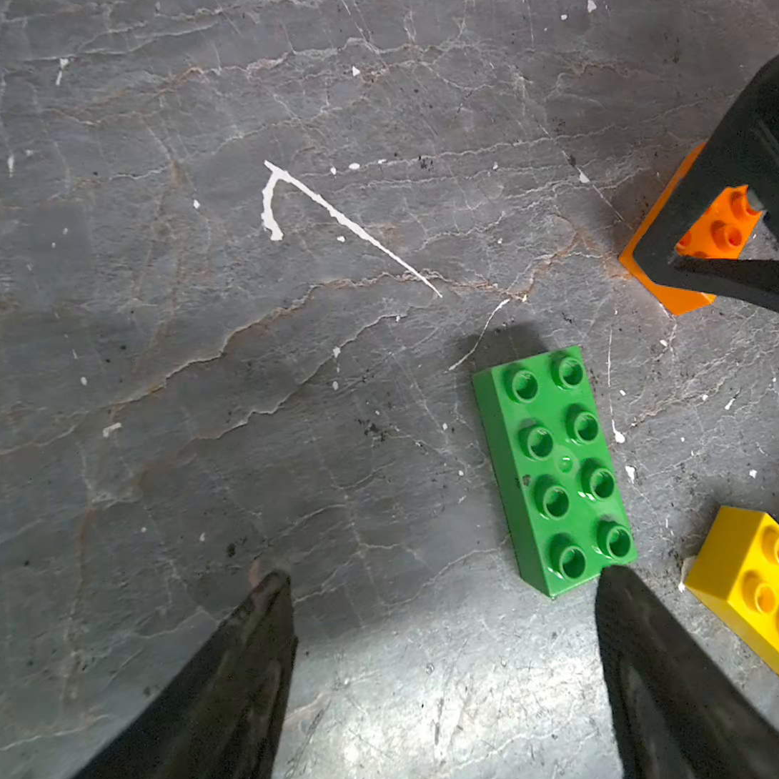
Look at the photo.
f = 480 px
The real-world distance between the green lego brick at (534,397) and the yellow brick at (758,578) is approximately nine centimetres.
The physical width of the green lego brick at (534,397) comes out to four centimetres.
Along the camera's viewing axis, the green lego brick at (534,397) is fourteen centimetres out.
